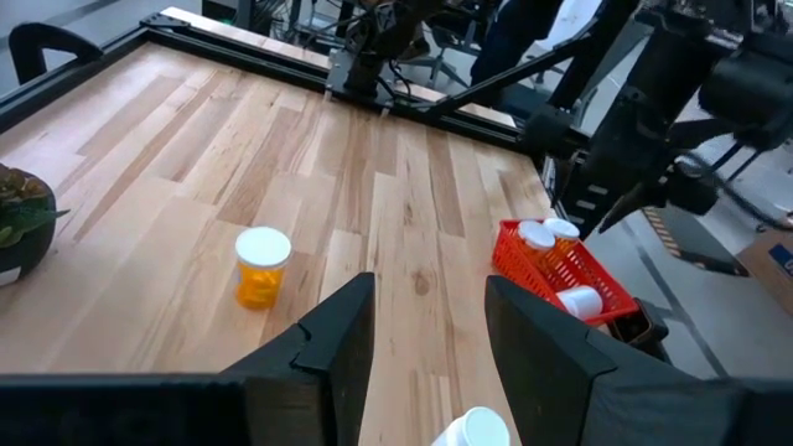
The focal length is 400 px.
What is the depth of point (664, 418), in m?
0.04
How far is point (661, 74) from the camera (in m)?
0.34
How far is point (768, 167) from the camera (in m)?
3.29
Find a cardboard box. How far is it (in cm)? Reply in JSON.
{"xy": [766, 258], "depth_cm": 272.4}
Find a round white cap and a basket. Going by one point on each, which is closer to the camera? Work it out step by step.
Round white cap: pixel (263, 245), depth ≈ 33.8 cm
Basket: pixel (576, 270), depth ≈ 51.0 cm
Depths: 33.8 < 51.0
Answer: round white cap
